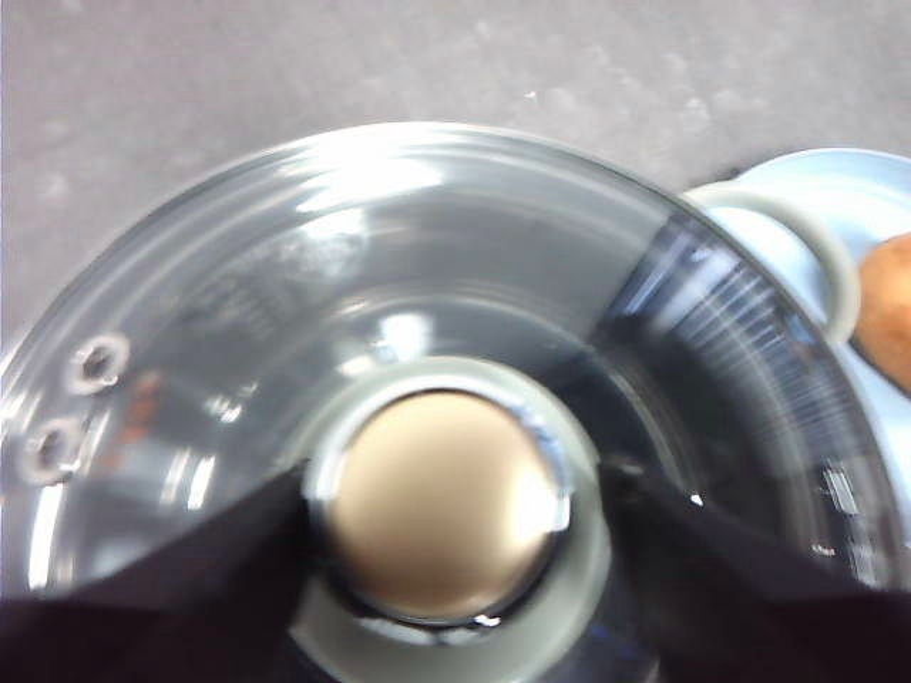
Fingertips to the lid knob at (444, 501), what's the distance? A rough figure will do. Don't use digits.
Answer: Two centimetres
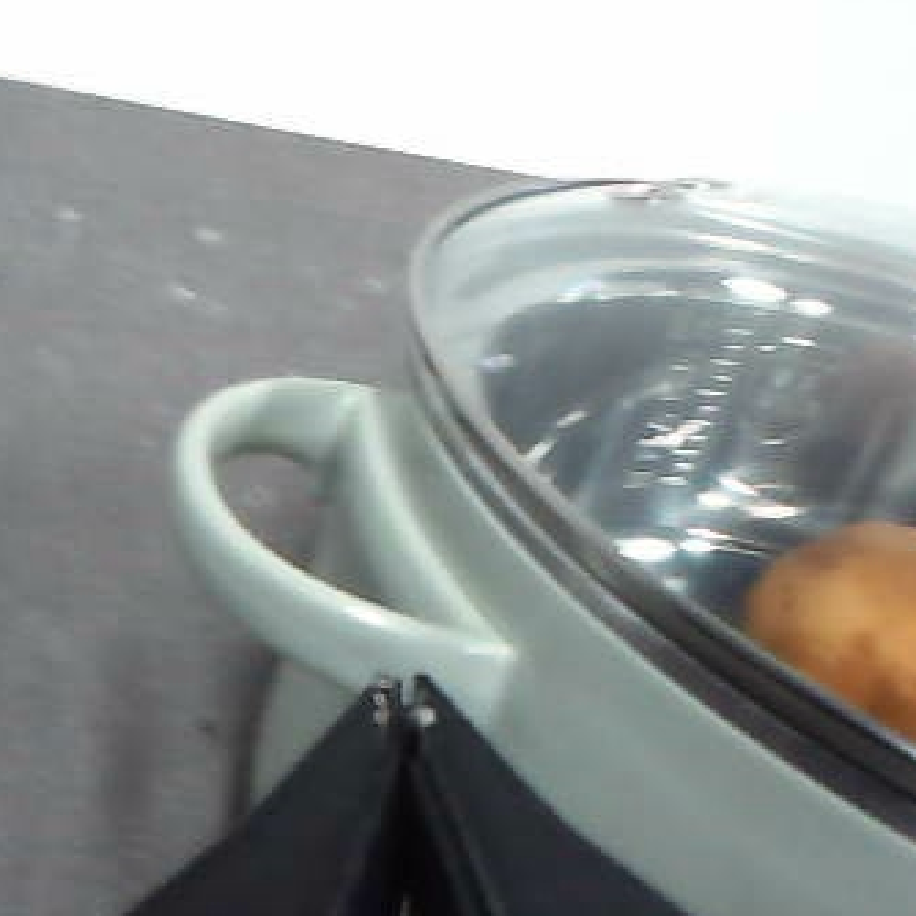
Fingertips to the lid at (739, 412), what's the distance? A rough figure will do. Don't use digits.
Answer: Twenty centimetres
